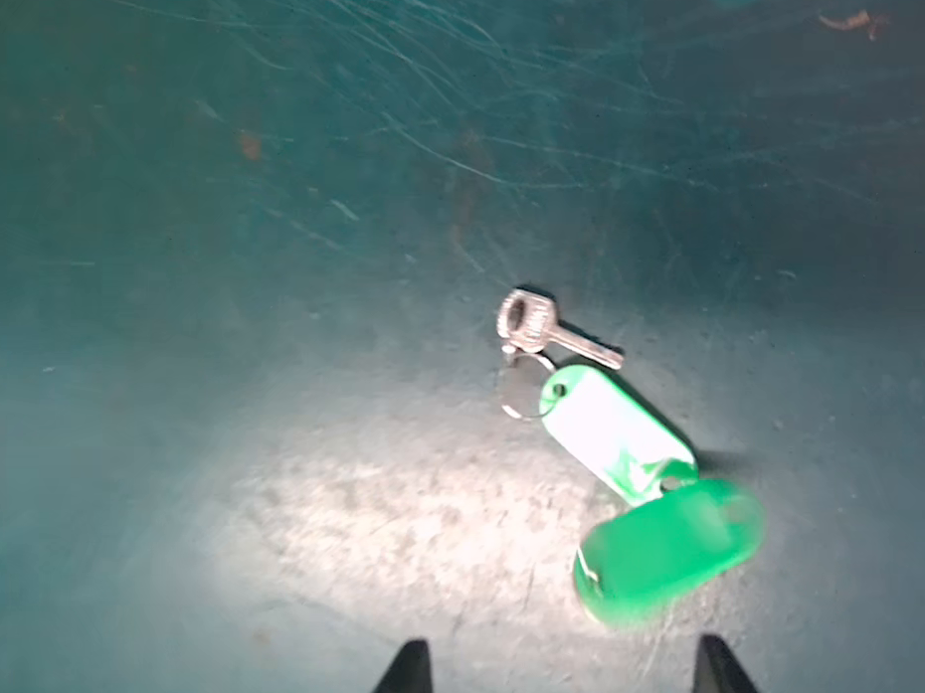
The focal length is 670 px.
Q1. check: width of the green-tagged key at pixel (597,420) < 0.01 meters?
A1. nope

